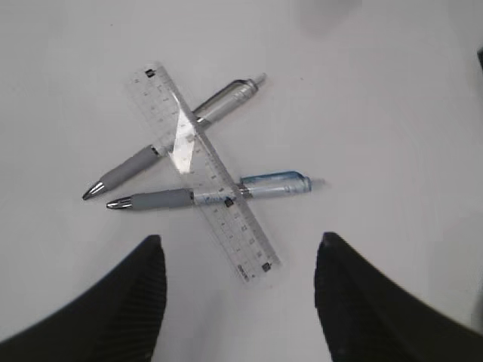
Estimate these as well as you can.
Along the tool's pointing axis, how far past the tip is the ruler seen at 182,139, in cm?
Around 14.6 cm.
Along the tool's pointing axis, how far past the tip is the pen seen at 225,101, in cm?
Around 15.4 cm.
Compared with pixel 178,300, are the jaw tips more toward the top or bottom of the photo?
Top.
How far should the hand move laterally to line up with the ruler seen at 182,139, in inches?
Left 1.5 in.
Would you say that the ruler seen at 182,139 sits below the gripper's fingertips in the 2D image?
No.
